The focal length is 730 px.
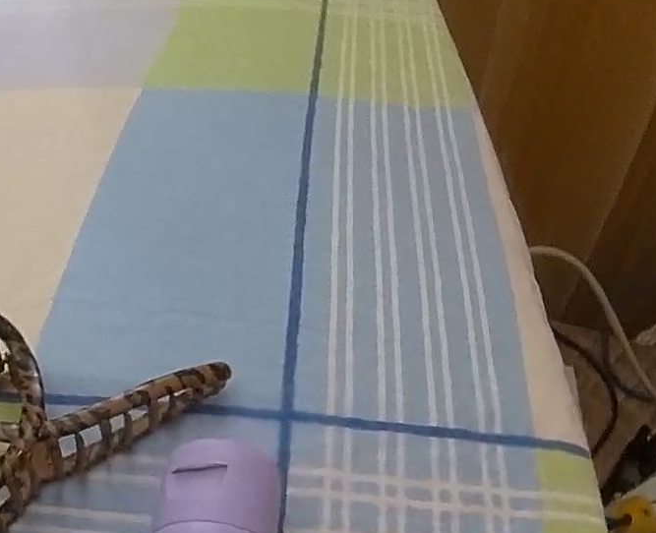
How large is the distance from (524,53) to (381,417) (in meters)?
0.499

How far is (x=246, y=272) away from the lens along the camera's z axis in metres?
0.238

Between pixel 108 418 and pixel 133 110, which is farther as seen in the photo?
pixel 133 110

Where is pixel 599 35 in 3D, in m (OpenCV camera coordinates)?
(0.242, -0.211, 0.599)

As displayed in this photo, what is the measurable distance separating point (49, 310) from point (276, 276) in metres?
0.073

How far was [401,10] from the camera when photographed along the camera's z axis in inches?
16.16

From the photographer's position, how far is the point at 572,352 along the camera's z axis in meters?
0.670

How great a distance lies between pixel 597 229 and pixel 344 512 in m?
0.641

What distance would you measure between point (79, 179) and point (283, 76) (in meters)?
0.115

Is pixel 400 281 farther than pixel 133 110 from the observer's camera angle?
No

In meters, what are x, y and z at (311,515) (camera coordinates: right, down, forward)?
(-0.003, 0.063, 0.178)

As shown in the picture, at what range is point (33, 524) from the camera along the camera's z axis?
16.5 cm

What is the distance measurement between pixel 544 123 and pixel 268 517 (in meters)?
0.601

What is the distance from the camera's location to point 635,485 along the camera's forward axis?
538mm

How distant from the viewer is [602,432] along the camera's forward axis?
0.618 m

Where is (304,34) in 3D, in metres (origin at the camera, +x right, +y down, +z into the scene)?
(-0.009, -0.121, 0.371)

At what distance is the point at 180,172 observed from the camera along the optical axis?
0.899 feet

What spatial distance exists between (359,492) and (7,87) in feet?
0.817

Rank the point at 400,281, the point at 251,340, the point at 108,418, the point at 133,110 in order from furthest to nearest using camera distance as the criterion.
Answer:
1. the point at 133,110
2. the point at 400,281
3. the point at 251,340
4. the point at 108,418

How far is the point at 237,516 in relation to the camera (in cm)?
12.8

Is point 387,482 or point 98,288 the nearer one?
point 387,482

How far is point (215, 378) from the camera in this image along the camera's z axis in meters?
0.196

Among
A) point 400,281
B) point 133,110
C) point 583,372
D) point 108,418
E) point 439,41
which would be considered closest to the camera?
point 108,418
